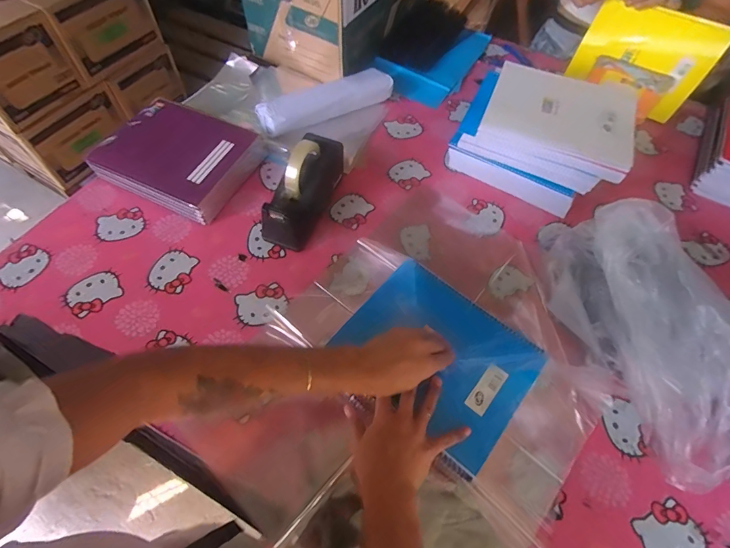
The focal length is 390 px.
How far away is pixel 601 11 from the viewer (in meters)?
0.85

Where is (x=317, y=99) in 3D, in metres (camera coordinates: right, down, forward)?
(-0.102, -0.371, 0.826)

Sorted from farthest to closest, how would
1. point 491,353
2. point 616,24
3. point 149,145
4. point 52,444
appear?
point 616,24, point 149,145, point 491,353, point 52,444

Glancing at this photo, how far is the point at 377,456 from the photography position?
451 mm

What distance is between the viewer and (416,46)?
41.84 inches

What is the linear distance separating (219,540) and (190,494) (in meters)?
0.89

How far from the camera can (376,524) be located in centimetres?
39.3

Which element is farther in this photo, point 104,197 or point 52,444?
point 104,197

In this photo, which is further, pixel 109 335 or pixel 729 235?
pixel 729 235

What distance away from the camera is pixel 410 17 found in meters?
1.04

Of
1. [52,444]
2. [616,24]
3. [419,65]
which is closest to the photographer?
[52,444]

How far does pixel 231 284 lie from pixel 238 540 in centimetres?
41.6

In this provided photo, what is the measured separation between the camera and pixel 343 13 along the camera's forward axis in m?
0.79

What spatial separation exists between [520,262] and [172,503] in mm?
1341

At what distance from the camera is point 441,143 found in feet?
2.87

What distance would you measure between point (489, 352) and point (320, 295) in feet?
0.92

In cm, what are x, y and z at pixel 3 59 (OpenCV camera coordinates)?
(-129.3, -76.6, 136.5)

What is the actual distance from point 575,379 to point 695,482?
171mm

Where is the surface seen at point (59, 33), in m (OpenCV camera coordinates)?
(-1.185, -0.930, 1.483)

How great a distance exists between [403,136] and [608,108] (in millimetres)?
394

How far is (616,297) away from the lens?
536 mm

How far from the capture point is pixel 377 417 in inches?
19.00

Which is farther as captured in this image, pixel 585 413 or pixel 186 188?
pixel 186 188
